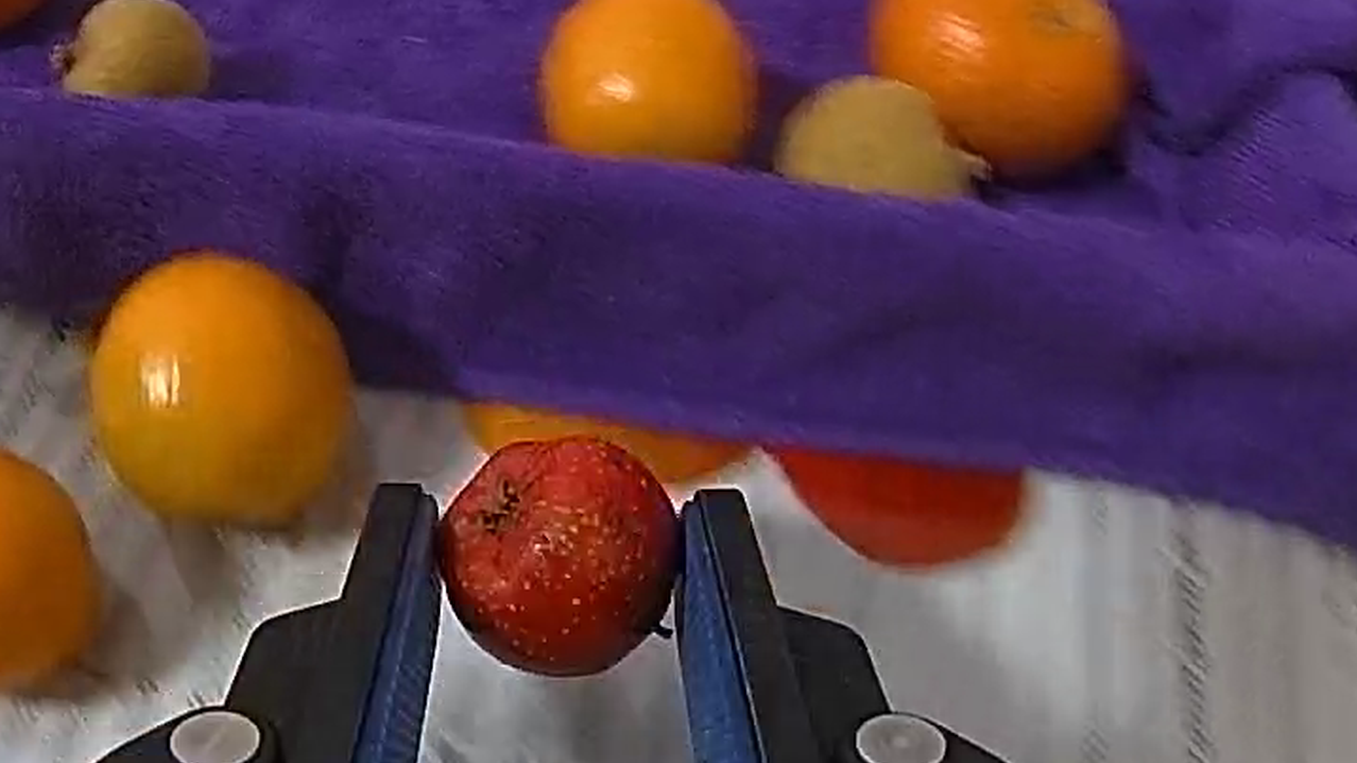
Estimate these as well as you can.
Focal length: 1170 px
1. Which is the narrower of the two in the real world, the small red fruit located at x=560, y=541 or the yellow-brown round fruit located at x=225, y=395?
the small red fruit
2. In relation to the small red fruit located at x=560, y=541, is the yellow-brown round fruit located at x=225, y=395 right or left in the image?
left
